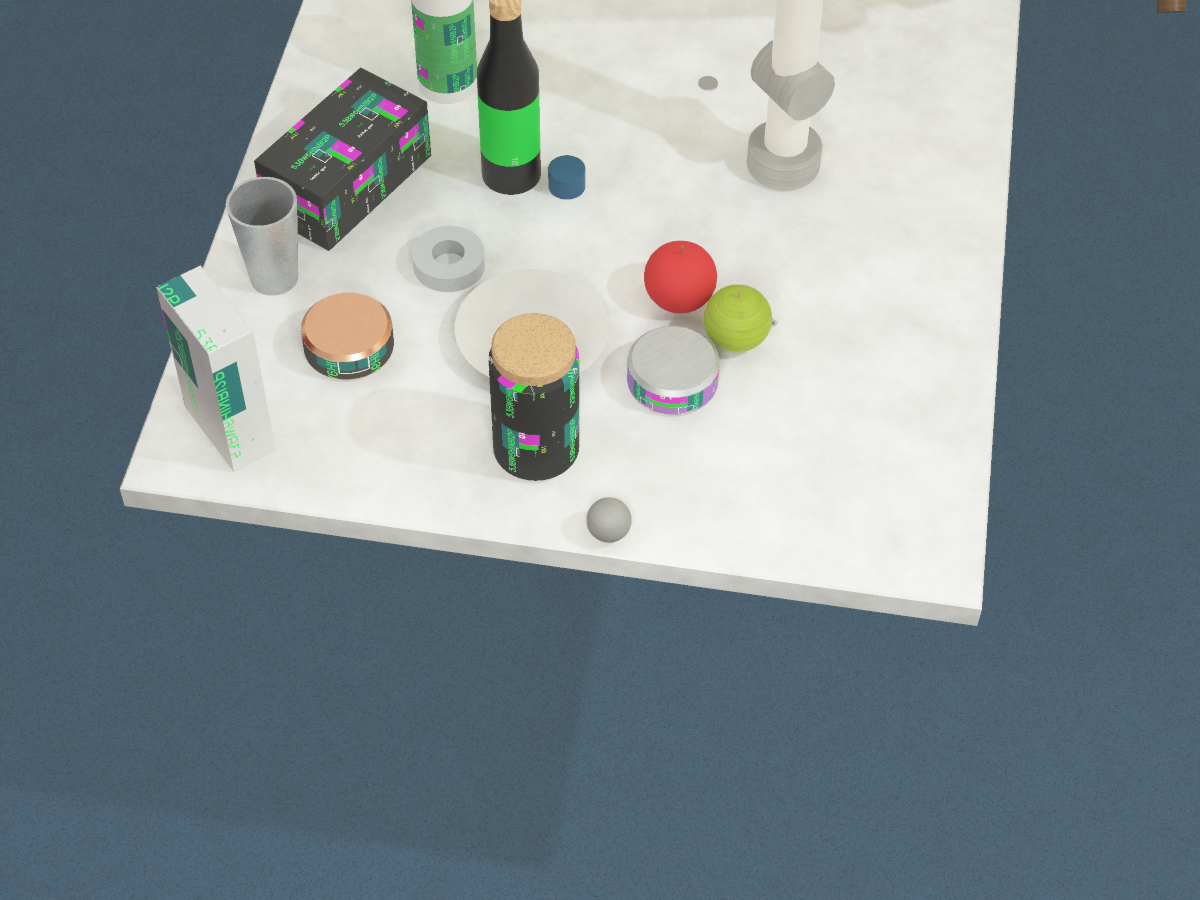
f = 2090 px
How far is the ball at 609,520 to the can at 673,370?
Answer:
The direct distance between the ball at 609,520 and the can at 673,370 works out to 0.18 m.
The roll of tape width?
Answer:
The true width of the roll of tape is 0.07 m.
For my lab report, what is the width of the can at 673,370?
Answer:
From the image, the width of the can at 673,370 is estimated at 0.08 m.
